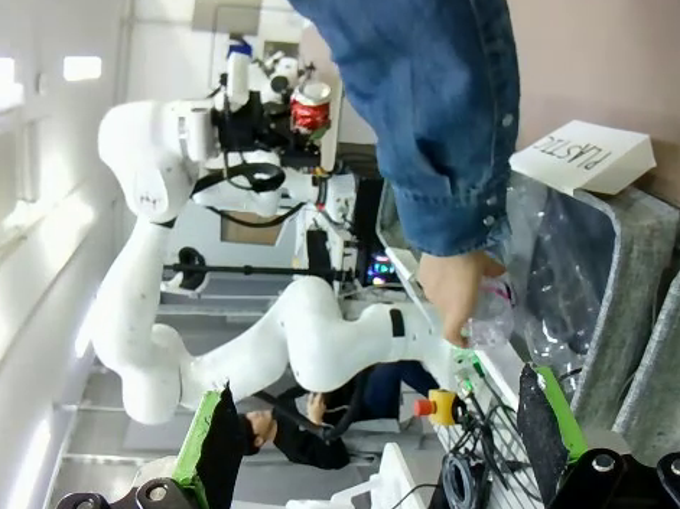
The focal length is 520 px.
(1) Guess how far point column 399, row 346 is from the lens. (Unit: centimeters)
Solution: 94.6 centimeters
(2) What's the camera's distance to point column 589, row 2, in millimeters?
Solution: 508 millimeters
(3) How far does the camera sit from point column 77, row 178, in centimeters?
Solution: 395.5 centimeters
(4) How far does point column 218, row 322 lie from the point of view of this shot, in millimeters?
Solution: 5161 millimeters
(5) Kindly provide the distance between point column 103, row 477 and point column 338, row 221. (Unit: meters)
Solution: 2.556 meters
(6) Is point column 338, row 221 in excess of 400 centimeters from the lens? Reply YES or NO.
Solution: NO
